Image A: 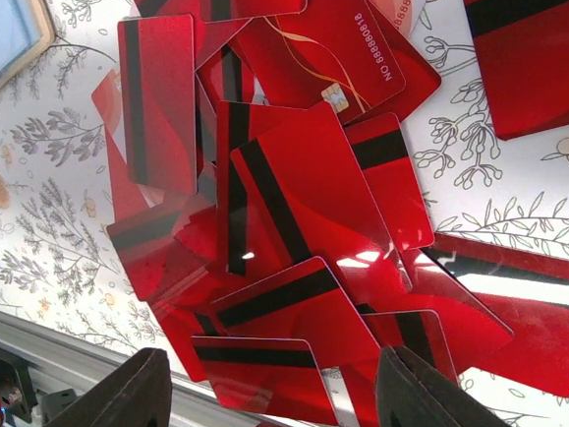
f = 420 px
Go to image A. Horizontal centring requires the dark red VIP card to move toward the left.
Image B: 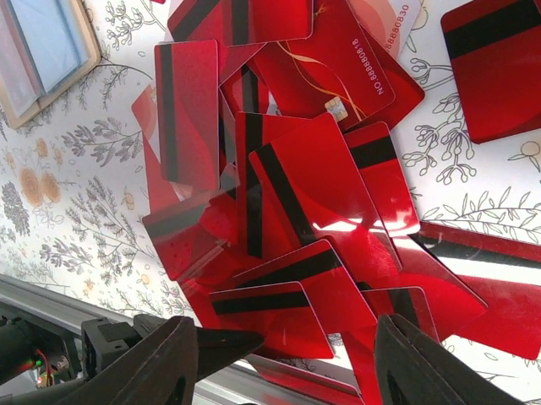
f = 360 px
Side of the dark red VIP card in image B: right.
